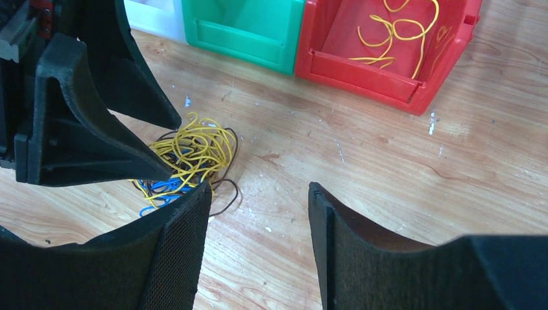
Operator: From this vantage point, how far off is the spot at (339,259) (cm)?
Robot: roughly 8 centimetres
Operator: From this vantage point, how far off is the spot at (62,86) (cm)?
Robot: roughly 11 centimetres
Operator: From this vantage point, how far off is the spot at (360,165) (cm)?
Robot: roughly 27 centimetres
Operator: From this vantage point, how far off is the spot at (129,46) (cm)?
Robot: roughly 17 centimetres
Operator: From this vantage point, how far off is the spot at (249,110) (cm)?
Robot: roughly 30 centimetres
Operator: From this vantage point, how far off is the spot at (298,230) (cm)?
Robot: roughly 27 centimetres
